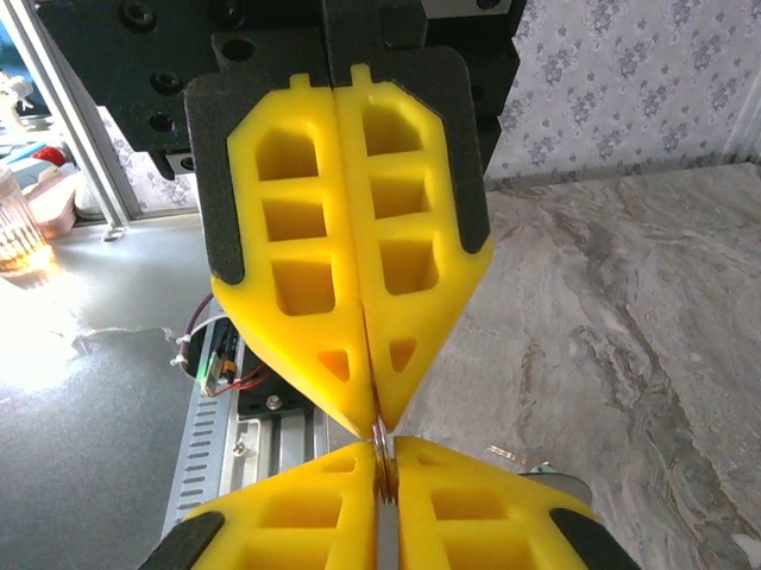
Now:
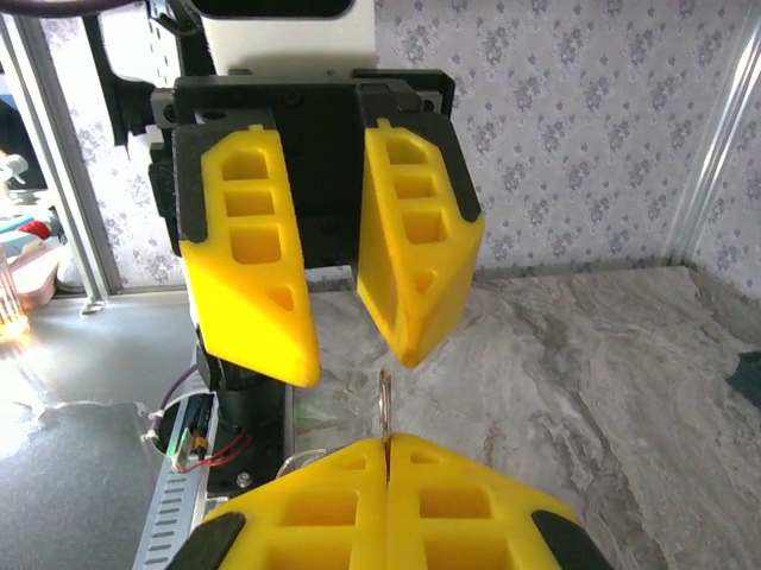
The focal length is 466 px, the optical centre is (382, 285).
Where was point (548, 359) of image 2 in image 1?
[592, 270]
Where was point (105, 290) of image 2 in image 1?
[124, 215]
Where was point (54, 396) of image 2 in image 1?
[83, 323]
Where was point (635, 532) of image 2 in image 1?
[685, 450]
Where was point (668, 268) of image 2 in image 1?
[731, 166]
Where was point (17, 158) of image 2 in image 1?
[20, 80]
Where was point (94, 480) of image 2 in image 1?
[129, 404]
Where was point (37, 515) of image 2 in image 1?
[79, 437]
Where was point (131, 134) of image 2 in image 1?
hidden
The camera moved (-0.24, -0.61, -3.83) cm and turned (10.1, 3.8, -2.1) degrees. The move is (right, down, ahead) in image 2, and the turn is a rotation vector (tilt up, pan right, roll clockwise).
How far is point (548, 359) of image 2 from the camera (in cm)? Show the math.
In image 1: (592, 270)
Lens distortion: small
Corrected for the turn = (592, 270) rotated by (-10.1, -3.8, 2.1) degrees = (557, 359)
Disparity in x = 557 - 548 = 9 px, too small to triangulate
Estimated depth ≈ 60.8 cm
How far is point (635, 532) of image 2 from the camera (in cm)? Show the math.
In image 1: (685, 450)
Lens distortion: small
Corrected for the turn = (685, 450) rotated by (-10.1, -3.8, 2.1) degrees = (658, 552)
Disparity in x = 658 - 635 = 23 px
Pixels from centre = 658 - 382 = 276 px
Depth = (focal length · move right - pixels from centre · move ahead) / disparity = (466 · (-0.24) - 276 · (-3.83)) / 23 = (-111.84 - (-1057.08)) / 23 = 945.24 / 23 = 41.1 cm
